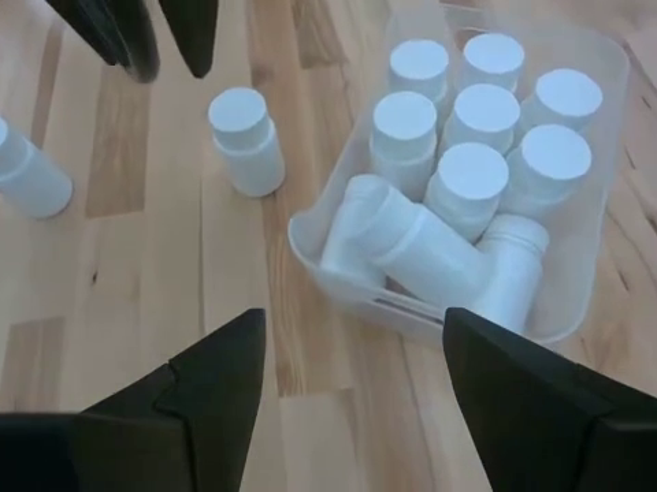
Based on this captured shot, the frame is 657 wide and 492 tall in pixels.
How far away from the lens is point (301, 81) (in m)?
0.370

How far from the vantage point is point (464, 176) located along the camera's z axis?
23.1 centimetres

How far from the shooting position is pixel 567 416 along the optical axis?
0.062 m

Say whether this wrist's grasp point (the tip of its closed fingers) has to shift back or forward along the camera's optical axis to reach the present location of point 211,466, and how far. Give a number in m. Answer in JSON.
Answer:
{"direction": "back", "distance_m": 0.042}

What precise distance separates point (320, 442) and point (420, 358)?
0.246 ft

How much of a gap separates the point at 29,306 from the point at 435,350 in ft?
0.888

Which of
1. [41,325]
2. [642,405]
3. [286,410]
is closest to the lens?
[642,405]

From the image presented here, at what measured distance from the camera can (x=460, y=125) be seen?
0.814 ft

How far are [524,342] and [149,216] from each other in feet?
0.957

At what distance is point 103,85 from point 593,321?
41.9 cm

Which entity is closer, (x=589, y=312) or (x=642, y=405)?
(x=642, y=405)

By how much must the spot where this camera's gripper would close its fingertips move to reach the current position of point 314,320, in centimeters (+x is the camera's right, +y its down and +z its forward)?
(-1.6, 2.8, 17.0)

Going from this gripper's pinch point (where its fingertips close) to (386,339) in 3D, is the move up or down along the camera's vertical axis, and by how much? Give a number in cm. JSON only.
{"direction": "down", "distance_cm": 3.8}

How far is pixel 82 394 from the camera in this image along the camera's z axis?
0.876ft

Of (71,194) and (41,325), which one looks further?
(71,194)

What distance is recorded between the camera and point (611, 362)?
0.257 meters

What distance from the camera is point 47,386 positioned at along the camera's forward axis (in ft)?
0.887

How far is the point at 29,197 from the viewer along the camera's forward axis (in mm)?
304

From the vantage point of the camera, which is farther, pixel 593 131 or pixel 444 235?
pixel 593 131

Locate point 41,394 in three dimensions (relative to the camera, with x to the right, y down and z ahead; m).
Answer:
(-0.179, 0.092, 0.268)

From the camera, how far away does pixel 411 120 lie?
0.250 metres

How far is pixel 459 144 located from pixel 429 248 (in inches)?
2.79

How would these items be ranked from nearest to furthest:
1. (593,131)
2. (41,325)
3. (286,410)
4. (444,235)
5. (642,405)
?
1. (642,405)
2. (444,235)
3. (286,410)
4. (41,325)
5. (593,131)

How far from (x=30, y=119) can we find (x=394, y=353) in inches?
14.10

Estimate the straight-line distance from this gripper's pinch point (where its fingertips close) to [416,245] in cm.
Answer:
11.9

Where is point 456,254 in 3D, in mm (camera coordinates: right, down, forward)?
(66, 5, 231)

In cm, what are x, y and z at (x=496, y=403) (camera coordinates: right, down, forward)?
(3.1, 2.9, 8.2)
